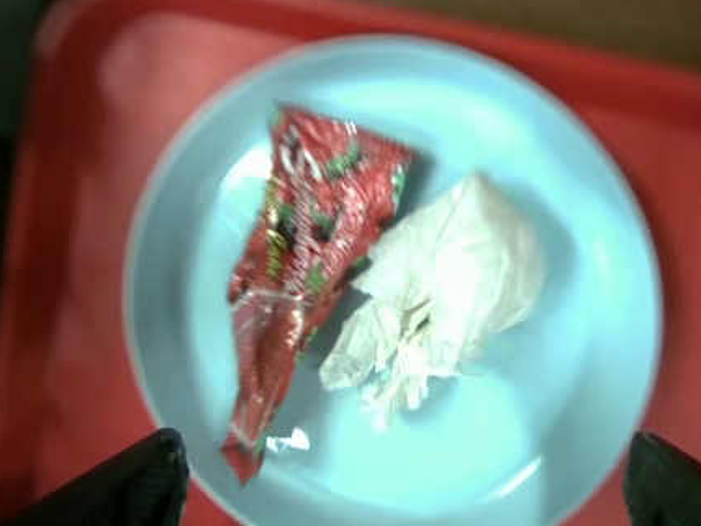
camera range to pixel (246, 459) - 211 millimeters
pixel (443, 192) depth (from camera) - 184 millimeters
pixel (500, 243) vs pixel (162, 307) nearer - Pixel (500, 243)
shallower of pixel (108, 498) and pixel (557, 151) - Pixel (108, 498)
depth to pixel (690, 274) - 174 millimeters
